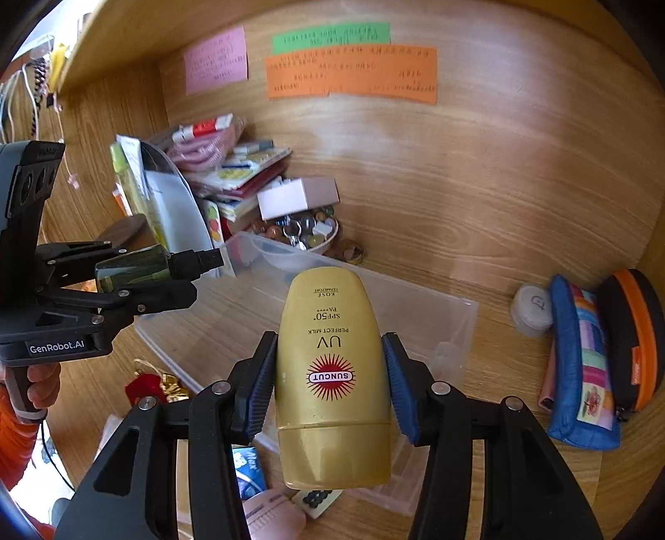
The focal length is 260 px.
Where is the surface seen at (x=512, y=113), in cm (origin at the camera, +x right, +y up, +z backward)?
(17.8, 15.7, -16.1)

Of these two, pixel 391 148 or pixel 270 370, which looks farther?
pixel 391 148

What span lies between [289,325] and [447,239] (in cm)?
24.6

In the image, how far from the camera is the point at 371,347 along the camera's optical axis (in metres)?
0.10

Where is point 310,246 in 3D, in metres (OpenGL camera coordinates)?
(-0.021, 0.034, -0.291)

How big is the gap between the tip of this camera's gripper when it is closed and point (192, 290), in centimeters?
9.3

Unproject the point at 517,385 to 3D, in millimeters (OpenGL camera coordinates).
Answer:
(195, -113, -193)

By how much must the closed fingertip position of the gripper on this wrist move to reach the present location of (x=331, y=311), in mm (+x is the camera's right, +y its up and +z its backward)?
(0, 21, 16)

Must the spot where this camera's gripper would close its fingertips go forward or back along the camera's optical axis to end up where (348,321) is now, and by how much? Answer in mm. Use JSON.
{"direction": "back", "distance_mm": 19}

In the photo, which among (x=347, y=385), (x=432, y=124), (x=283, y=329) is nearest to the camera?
(x=347, y=385)

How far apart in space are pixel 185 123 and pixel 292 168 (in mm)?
248

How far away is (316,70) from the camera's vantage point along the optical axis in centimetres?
22.3

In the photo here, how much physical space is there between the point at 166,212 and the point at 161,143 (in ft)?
0.43

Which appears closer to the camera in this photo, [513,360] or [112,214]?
[513,360]

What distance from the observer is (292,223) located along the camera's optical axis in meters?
0.30

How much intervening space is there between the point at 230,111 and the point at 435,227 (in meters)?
0.33

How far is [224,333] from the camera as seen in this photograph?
26.8cm

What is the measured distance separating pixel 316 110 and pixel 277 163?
8.8 cm

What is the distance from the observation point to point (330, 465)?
0.235 feet

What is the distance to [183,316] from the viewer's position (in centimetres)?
28.7

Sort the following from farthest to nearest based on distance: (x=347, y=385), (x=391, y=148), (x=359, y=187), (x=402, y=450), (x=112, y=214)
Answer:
(x=112, y=214) → (x=359, y=187) → (x=391, y=148) → (x=402, y=450) → (x=347, y=385)

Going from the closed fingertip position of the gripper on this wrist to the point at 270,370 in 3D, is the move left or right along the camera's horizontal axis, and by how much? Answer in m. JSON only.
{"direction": "left", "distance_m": 0.025}

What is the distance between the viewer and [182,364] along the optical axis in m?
0.24

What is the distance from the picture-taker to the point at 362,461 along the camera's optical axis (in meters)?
0.07

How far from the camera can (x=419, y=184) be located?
26.4cm

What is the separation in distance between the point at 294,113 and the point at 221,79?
0.14 meters

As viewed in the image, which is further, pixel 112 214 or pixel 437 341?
pixel 112 214
